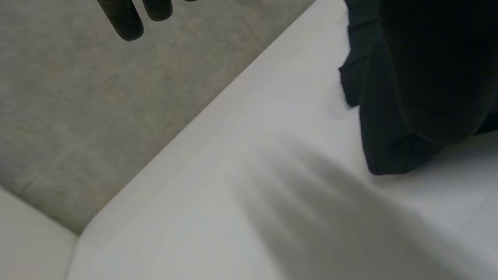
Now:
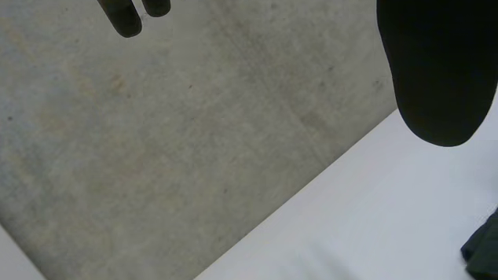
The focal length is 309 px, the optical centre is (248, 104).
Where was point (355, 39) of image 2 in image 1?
out of view
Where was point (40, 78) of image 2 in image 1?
out of view
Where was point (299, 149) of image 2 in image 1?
[239, 30]
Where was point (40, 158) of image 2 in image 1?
out of view
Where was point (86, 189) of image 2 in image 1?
[13, 89]
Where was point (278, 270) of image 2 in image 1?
[224, 134]
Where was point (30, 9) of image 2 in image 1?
out of view
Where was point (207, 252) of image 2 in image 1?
[158, 138]
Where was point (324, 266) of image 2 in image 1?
[265, 120]
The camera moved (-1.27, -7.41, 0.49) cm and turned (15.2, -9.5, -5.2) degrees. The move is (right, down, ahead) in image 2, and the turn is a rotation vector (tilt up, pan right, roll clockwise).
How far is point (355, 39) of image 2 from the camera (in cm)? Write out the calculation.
Same point in image 1: out of view, so can't triangulate
Depth ≈ 71.1 cm
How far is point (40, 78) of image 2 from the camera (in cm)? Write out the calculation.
Same point in image 1: out of view, so can't triangulate
Depth ≈ 59.2 cm
